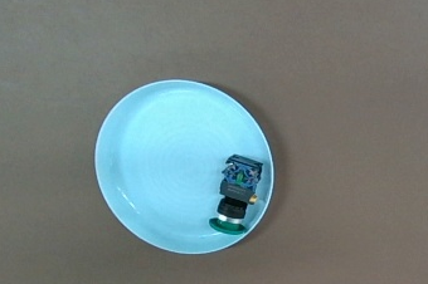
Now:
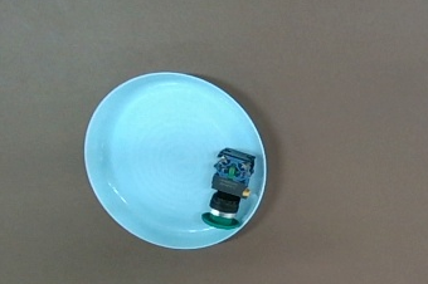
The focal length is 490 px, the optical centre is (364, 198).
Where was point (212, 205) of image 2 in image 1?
[219, 210]
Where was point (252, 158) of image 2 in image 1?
[260, 165]
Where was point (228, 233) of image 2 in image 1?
[235, 238]
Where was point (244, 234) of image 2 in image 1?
[251, 239]
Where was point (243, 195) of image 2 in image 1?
[250, 201]
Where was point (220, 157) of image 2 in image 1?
[229, 164]
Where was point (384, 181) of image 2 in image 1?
[389, 189]
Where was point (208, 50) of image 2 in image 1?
[218, 59]
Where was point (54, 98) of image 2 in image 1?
[66, 104]
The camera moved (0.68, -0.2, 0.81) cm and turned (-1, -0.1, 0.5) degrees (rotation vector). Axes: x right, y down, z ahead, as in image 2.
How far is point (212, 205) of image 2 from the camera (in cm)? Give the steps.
Match in image 1: (219, 210)
Lens distortion: small
With the camera's turn undone = (219, 210) rotated by (1, 0.1, -0.5) degrees = (220, 203)
Parallax in x = 220 - 212 = 8 px, too small to triangulate
Depth ≈ 49.8 cm
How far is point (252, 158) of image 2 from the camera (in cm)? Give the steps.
Match in image 1: (260, 165)
Lens distortion: small
With the camera's turn undone = (260, 165) rotated by (1, 0.1, -0.5) degrees = (260, 157)
Parallax in x = 260 - 252 = 8 px, too small to triangulate
Depth ≈ 49.6 cm
